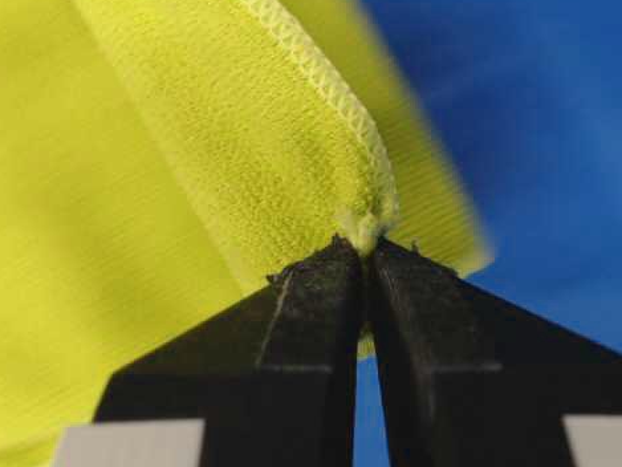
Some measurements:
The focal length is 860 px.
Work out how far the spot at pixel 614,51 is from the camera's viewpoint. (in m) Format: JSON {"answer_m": 0.26}
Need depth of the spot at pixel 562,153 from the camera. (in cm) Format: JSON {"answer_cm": 25}
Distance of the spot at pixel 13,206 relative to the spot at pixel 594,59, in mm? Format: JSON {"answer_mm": 172}
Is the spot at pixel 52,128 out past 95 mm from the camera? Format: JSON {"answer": true}
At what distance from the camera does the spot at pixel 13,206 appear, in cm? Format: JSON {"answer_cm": 23}
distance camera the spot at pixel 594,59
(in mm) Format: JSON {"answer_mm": 256}
